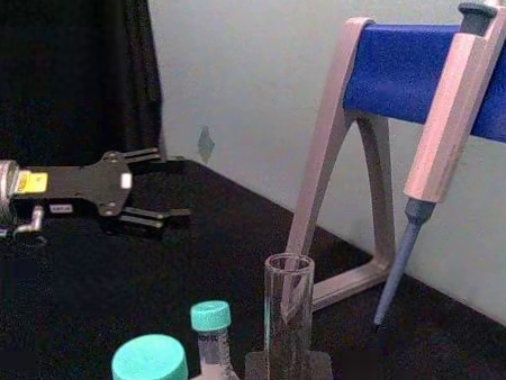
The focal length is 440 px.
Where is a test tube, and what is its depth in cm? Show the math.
Location: (288, 325)
Endpoints: (265, 353), (309, 353)
Size in the image = 309 − 265 = 44 px
True size ≈ 1.4 cm
Depth = focal length × true size ÷ size in the image = 440 × 1.4 ÷ 44 = 14.0 cm
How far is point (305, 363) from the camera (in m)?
0.142
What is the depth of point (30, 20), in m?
0.853
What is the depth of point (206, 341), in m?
0.244
